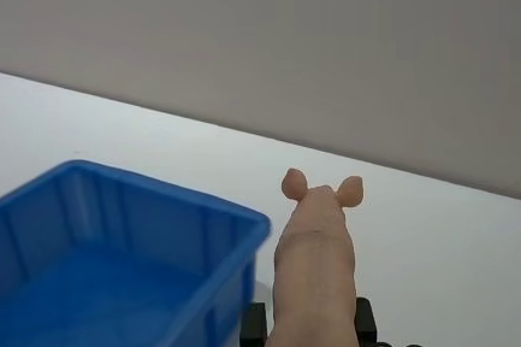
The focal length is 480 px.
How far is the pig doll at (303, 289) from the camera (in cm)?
16.2
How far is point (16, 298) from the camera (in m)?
0.34
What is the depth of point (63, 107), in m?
0.61
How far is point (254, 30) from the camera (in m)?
0.53
